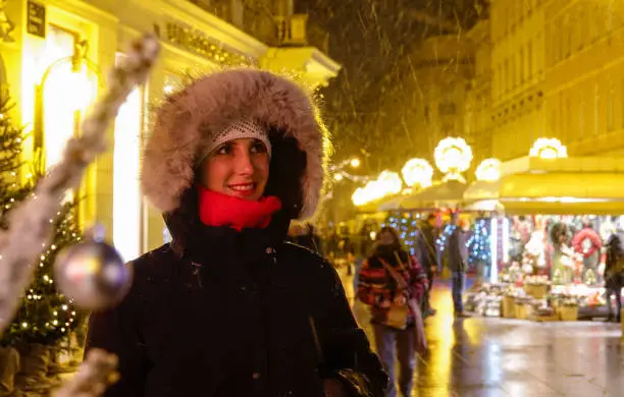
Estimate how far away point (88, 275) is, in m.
0.937
